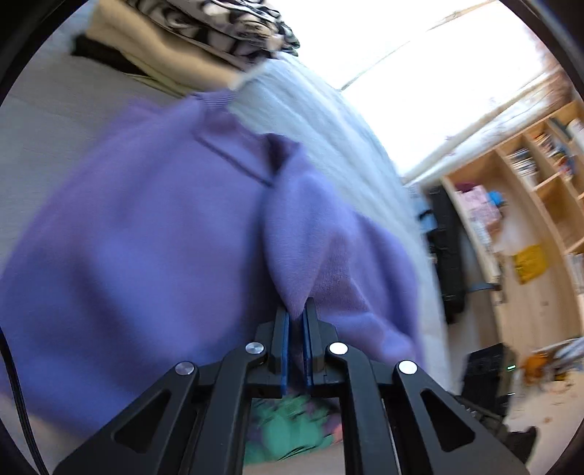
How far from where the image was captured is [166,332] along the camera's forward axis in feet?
0.328

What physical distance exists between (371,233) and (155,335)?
0.756 feet

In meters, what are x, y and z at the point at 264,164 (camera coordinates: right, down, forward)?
(-0.026, -0.086, 0.214)

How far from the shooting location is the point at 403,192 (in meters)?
0.847

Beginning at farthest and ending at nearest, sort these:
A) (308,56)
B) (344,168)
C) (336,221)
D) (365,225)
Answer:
1. (308,56)
2. (344,168)
3. (365,225)
4. (336,221)

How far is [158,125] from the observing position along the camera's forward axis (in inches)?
5.32

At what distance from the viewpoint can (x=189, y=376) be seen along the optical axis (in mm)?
63

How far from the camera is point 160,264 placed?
0.114 meters

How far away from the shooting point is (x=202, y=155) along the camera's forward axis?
0.167 metres

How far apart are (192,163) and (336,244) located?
12.7 cm

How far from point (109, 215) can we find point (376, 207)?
476mm

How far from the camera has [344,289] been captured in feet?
0.490

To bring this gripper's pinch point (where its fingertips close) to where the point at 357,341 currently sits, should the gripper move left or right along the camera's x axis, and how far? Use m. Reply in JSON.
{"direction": "right", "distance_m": 0.045}

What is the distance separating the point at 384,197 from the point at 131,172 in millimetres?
584

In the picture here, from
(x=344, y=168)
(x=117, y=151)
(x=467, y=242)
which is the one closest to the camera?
(x=117, y=151)

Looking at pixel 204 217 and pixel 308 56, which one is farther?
pixel 308 56

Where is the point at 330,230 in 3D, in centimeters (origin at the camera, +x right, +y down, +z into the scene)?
(2.8, -1.4, 15.8)

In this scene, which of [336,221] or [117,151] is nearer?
[117,151]

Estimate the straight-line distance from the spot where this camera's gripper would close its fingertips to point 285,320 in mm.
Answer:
21

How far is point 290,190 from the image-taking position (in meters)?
0.183

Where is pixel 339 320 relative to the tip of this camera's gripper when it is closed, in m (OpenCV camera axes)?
(0.033, 0.012, 0.012)

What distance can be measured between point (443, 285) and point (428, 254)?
338 millimetres

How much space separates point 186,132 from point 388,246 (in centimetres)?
23.7

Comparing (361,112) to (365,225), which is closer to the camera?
(365,225)

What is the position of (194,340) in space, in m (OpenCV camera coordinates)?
(-0.053, 0.050, 0.110)

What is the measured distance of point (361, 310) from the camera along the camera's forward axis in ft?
0.502

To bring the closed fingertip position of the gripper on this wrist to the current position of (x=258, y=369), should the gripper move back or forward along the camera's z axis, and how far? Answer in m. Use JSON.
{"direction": "back", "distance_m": 0.055}
